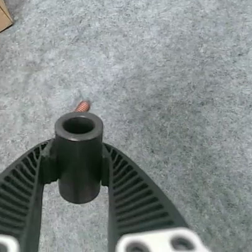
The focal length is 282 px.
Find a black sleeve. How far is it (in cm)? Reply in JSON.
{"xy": [79, 159], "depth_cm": 11.4}
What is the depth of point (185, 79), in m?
0.240
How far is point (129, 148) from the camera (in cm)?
22.8
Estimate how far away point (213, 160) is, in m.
0.209
